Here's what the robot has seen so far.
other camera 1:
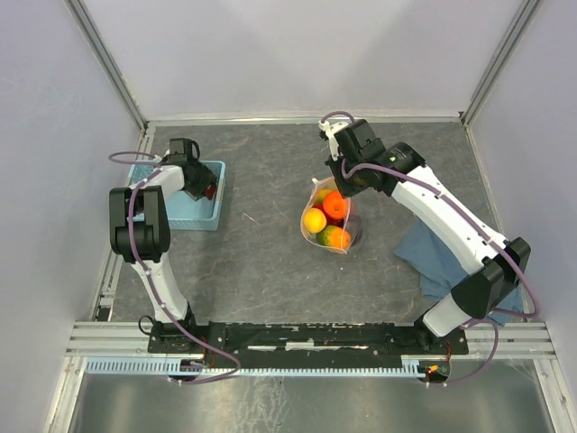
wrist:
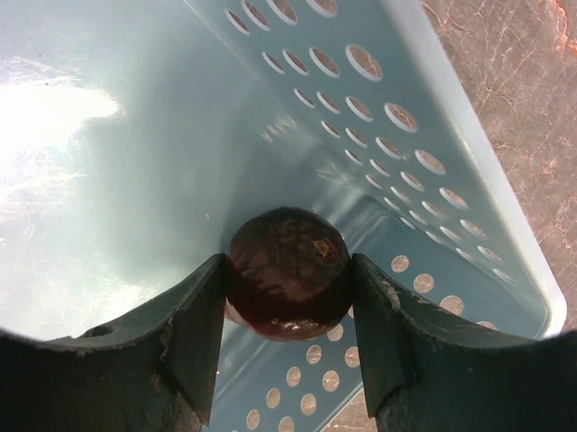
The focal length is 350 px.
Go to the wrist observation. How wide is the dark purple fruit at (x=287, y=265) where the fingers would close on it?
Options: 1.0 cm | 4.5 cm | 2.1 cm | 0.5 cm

4.5 cm

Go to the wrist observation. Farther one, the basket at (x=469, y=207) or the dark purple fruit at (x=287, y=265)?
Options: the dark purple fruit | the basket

the dark purple fruit

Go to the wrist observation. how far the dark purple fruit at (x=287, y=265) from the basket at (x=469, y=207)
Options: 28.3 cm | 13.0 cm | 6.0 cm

6.0 cm

